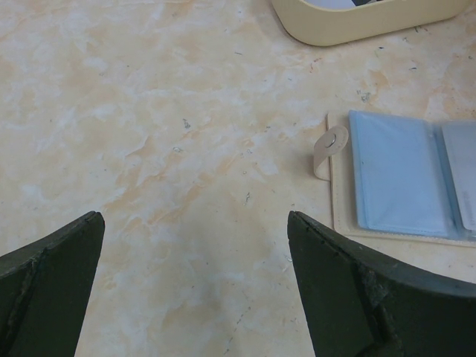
| jaw tip to the grey VIP card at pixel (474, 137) distance | 9.3 inches. |
